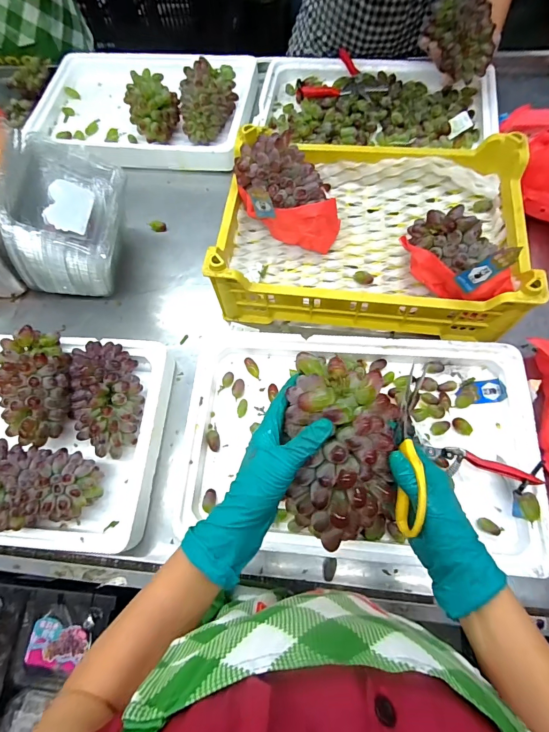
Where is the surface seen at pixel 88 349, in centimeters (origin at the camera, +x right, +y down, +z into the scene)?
(-27.7, -2.5, 54.4)

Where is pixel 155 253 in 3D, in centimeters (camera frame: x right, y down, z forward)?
(-23.7, -22.4, 72.5)

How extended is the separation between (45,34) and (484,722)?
58.11 inches

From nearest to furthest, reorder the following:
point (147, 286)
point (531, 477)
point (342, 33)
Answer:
point (531, 477) → point (147, 286) → point (342, 33)

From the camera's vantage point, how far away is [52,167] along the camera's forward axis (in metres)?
0.596

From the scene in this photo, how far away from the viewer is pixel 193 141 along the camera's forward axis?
803 millimetres

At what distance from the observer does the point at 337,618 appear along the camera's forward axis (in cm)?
22.4

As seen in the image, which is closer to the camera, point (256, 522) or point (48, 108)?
point (256, 522)

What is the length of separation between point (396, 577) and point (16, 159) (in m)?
0.819

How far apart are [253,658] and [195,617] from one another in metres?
0.136

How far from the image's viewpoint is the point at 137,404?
1.816 feet

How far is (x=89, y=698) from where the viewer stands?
26.0 centimetres

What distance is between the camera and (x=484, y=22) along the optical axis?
2.231 ft

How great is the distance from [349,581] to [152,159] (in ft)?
2.884

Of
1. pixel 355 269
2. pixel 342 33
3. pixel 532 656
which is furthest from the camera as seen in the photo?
pixel 342 33

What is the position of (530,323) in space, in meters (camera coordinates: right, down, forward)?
(0.434, -0.073, 0.618)

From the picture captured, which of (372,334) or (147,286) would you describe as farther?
(147,286)

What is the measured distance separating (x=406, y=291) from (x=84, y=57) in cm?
104.6

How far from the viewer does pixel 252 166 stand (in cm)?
57.9

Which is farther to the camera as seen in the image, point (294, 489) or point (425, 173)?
point (425, 173)

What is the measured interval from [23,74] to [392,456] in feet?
4.195

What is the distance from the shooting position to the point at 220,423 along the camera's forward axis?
0.561m

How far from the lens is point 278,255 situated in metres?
0.634
